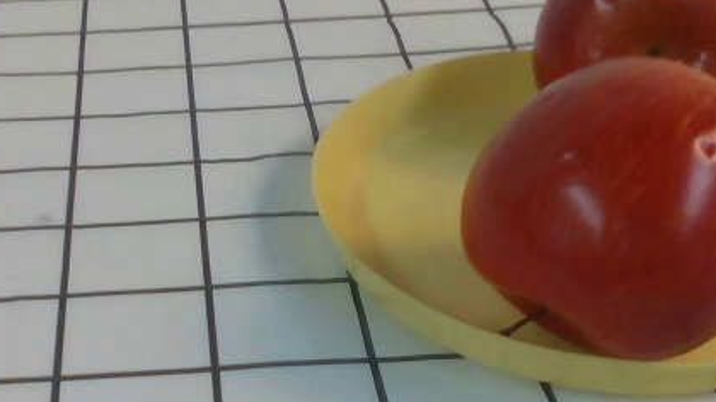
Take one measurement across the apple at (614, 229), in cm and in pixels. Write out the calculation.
Physical span ≈ 7.6 cm
Opposite edges: (614, 58), (614, 355)
Span in pixels = 355 − 58 = 297 px
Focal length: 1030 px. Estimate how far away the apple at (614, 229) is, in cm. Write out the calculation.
Distance = focal length × physical span ÷ span in pixels = 1030 × 7.6 ÷ 297 = 26.4 cm
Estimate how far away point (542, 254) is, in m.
0.261
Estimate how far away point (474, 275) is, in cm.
32.6
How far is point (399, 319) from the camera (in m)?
0.307
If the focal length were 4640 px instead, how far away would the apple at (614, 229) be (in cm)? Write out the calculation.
Distance = focal length × physical span ÷ span in pixels = 4640 × 7.6 ÷ 297 = 118.7 cm
